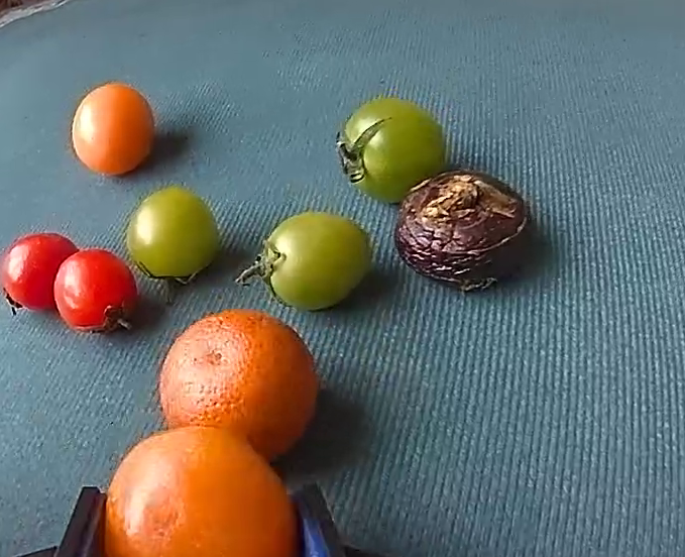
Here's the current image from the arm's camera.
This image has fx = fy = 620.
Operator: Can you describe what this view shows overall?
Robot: Several pieces of round produce are spread out on a ribbed blue-green surface, in shades of orange, red, green and dark purple. At the bottom edge, dark gripper jaws sit on either side of one of the orange fruits.
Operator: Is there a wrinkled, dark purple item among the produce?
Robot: Yes, a wrinkled dark purple one sits toward the right.
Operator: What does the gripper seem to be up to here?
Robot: It seems to be grasping or picking up an orange citrus fruit.
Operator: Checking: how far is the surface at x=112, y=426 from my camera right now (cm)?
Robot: 16.5
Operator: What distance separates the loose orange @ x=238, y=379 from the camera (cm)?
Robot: 13.6
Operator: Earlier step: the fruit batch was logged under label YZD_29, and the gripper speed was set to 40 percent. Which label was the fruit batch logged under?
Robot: YZD_29
